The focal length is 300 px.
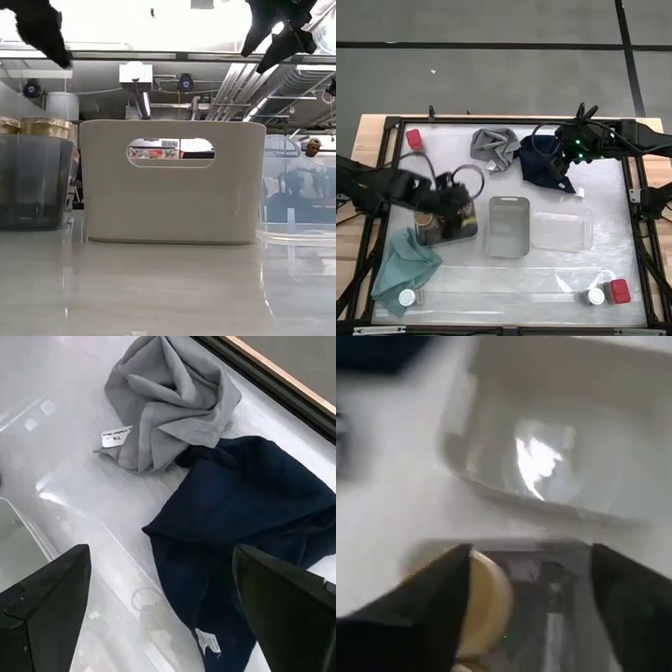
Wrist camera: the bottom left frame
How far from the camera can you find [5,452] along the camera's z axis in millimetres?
410

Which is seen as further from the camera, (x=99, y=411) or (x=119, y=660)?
(x=99, y=411)

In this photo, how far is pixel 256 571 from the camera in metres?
0.092

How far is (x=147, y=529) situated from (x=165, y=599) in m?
0.081

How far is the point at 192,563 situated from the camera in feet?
1.099

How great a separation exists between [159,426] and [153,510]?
0.330ft

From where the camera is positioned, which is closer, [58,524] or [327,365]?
[58,524]

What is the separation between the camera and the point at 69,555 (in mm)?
89

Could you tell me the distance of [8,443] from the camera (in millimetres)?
415

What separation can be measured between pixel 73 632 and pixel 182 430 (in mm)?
279

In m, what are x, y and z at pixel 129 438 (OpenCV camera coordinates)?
(-0.049, -0.082, 0.375)

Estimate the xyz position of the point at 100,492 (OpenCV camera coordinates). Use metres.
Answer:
(-0.088, -0.015, 0.383)

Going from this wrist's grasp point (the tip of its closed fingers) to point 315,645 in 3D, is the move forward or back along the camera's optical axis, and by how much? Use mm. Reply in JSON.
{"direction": "back", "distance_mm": 41}

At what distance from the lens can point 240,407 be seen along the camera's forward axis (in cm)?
41.2

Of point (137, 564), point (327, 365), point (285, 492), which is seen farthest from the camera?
point (327, 365)

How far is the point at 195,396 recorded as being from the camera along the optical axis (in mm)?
342

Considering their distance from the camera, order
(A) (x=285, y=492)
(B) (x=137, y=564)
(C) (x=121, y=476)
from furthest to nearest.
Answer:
(C) (x=121, y=476)
(B) (x=137, y=564)
(A) (x=285, y=492)

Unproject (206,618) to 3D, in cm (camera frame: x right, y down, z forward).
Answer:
(3.8, 11.6, 31.2)

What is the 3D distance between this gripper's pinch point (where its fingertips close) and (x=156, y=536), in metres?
0.238

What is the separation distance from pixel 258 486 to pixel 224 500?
40mm

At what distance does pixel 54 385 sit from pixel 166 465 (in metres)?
0.227

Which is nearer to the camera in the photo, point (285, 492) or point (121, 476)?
point (285, 492)

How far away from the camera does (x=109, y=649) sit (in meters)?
0.325

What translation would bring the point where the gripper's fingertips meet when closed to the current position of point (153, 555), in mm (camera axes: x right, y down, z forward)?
(-16, 40, 237)

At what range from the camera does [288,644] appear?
78 millimetres

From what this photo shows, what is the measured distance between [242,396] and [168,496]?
17.2 cm

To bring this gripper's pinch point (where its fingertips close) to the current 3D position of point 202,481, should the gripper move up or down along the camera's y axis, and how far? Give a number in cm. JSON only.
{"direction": "up", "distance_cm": 4.5}
